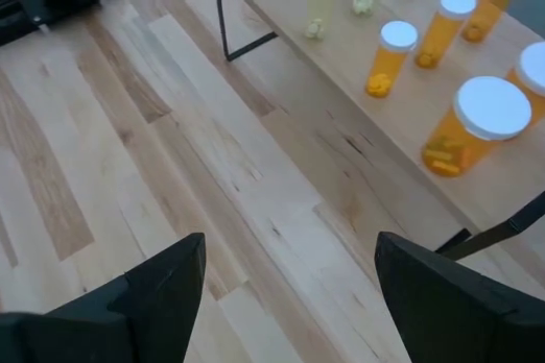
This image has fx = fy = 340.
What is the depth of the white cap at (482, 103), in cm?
20.1
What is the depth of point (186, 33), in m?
0.55
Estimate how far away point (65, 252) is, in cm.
40.8
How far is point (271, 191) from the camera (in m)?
0.43
